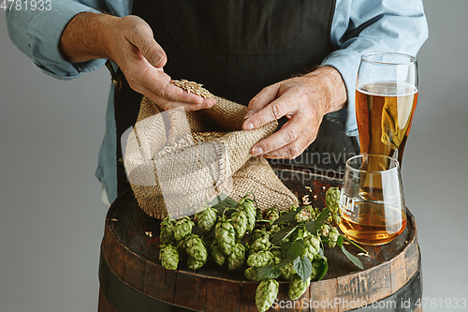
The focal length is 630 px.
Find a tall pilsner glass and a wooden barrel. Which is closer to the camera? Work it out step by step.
Tall pilsner glass: at (386, 102), depth ≈ 101.8 cm
Wooden barrel: at (233, 289), depth ≈ 85.7 cm
Depths: 85.7 < 101.8
Closer: wooden barrel
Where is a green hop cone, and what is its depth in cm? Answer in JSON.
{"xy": [225, 236], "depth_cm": 88.5}
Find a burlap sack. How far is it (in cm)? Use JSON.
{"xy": [198, 159], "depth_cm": 101.3}
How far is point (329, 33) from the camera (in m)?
1.328
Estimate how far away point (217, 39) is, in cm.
129.6
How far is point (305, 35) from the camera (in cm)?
131.1
